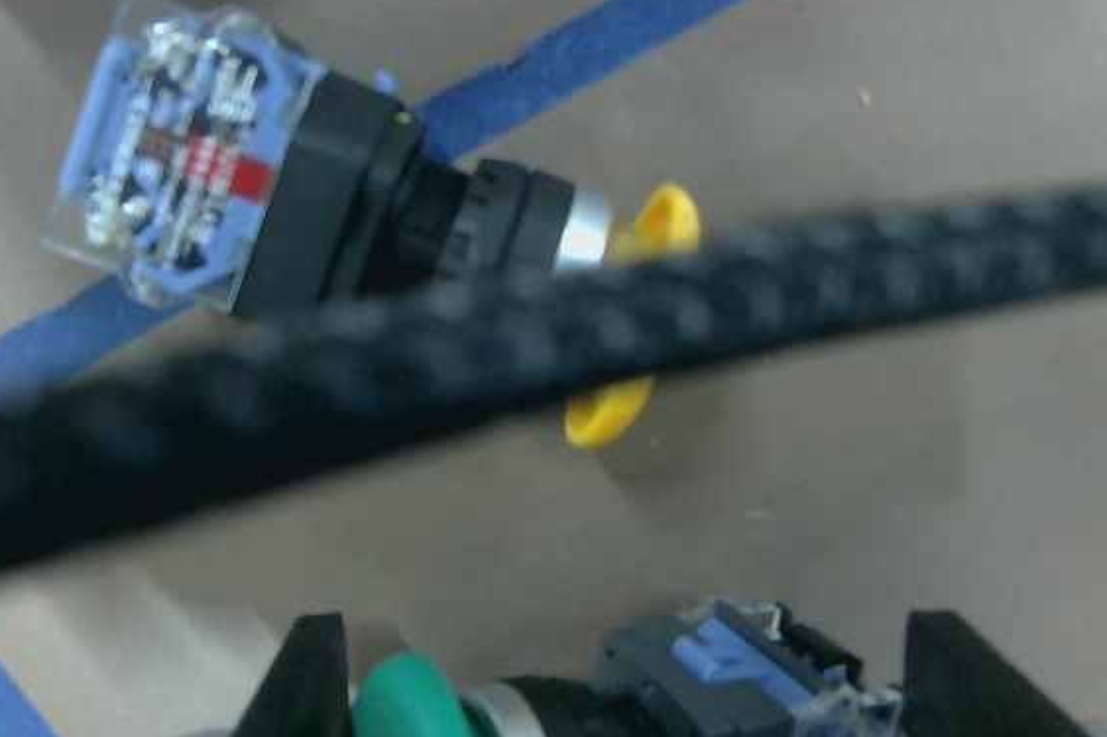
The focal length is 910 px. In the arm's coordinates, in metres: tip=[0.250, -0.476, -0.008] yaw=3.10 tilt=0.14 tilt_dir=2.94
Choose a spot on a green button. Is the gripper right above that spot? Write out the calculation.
Green button: pixel (502, 724)
Going straight down, the gripper lands at: (617, 631)
Gap right in the image ≈ -0.023 m
Gap up in the image ≈ 0.008 m, after correcting for the viewing angle (in raw pixels, the point is below the landing spot)
Image right, in the arm's axes = (cos(yaw), sin(yaw)) = (cos(3.10), sin(3.10)) = (-0.999, 0.042)
Image up, in the arm's axes = (-sin(yaw), cos(yaw)) = (-0.042, -0.999)
Move = gap right × image right + gap up × image up = -0.023 × (-0.999, 0.042) + 0.008 × (-0.042, -0.999) = (0.023, -0.009) m
New position = tip + move = (0.250, -0.476) + (0.023, -0.009) = (0.273, -0.485) m
Distance to move = √(0.023² + (-0.009)²) = 0.025 m
Lined up (within 0.02 m)? 0.025 ≥ 0.02, so no
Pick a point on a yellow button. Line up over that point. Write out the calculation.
Yellow button: pixel (286, 203)
Going straight down, the gripper lands at: (617, 631)
Gap right in the image ≈ -0.047 m
Gap up in the image ≈ 0.076 m
Image right, in the arm's axes = (cos(yaw), sin(yaw)) = (cos(3.10), sin(3.10)) = (-0.999, 0.042)
Image up, in the arm's axes = (-sin(yaw), cos(yaw)) = (-0.042, -0.999)
Move = gap right × image right + gap up × image up = -0.047 × (-0.999, 0.042) + 0.076 × (-0.042, -0.999) = (0.044, -0.078) m
New position = tip + move = (0.250, -0.476) + (0.044, -0.078) = (0.294, -0.554) m
Distance to move = √(0.044² + (-0.078)²) = 0.090 m
Lined up already (within 0.02 m)? 0.090 ≥ 0.02, so no
